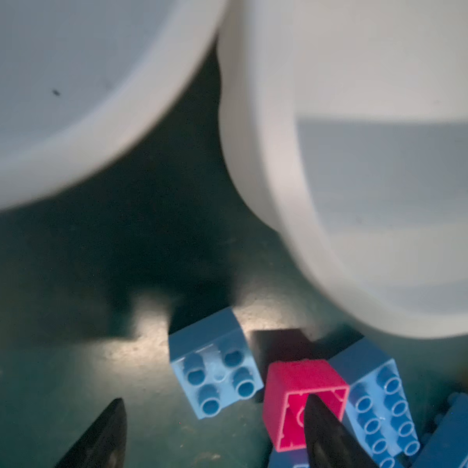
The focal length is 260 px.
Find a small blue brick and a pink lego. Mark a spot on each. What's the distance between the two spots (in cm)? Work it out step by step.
Small blue brick: at (378, 420), depth ≈ 13.0 cm
Pink lego: at (297, 379), depth ≈ 12.2 cm
Offset in the image plane ≈ 4.9 cm
Depth offset = 13.0 − 12.2 = 0.8 cm
Distance = √(offset in the image plane² + depth offset²) = √(4.9² + 0.8²) = 5.0 cm
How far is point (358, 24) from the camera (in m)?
0.097
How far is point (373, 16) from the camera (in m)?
0.097
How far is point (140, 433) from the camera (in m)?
0.133
